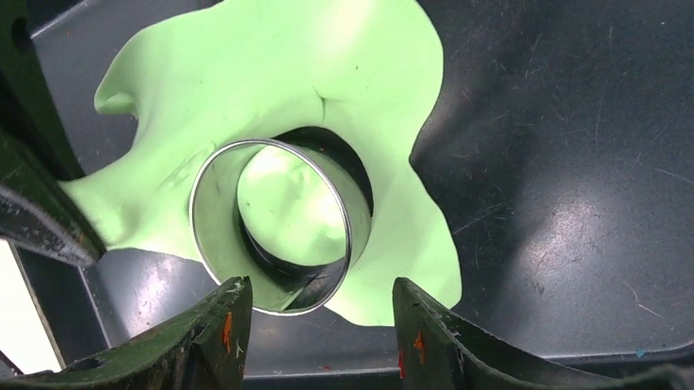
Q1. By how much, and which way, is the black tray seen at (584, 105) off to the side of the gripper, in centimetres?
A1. right: 9.1 cm

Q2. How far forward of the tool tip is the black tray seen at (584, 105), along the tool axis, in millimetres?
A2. 41 mm

